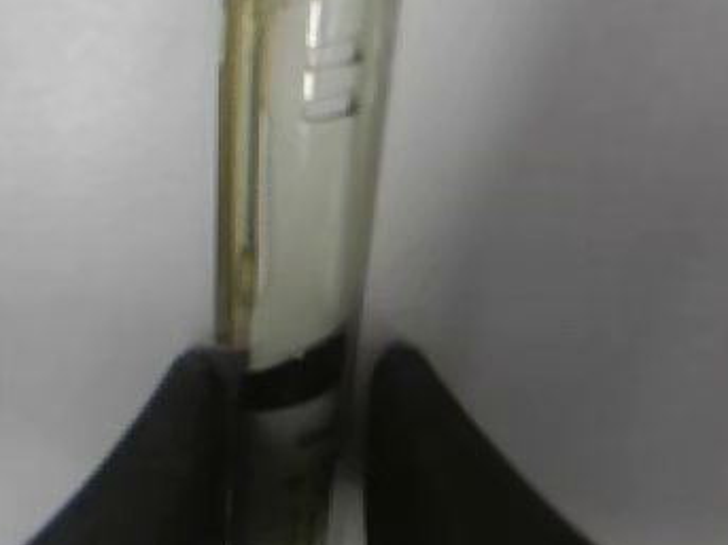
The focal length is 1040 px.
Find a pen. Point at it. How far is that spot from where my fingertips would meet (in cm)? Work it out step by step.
Where the fingertips would meet: at (299, 431), depth ≈ 12.1 cm
Pen: at (310, 232), depth ≈ 10.1 cm
Forward = object depth - fingertip depth = 10.1 - 12.1 = -2.0 cm
Right of the fingertips ≈ 0.1 cm
Down from the fingertips ≈ -2.4 cm
Straight-line distance = √(forward² + right² + down²) = √((-2.0)² + 0.1² + (-2.4)²) = 3.1 cm
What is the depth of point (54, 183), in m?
0.108
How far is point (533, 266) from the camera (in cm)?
10.7
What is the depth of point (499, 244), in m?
0.107
